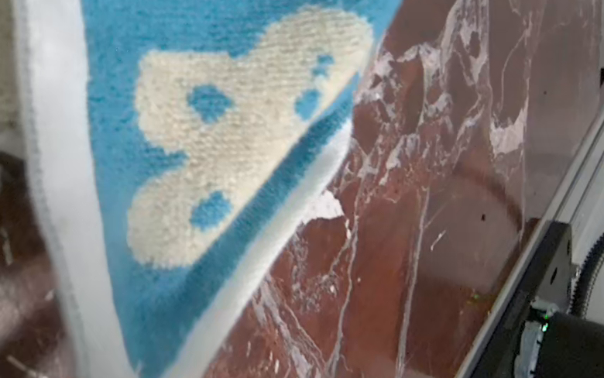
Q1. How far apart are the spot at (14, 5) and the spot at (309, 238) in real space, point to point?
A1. Straight line: 13.2 cm.

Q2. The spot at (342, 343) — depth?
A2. About 21.3 cm.

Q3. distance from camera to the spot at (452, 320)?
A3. I'd estimate 30.9 cm.

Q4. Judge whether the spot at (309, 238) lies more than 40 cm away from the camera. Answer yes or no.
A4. no

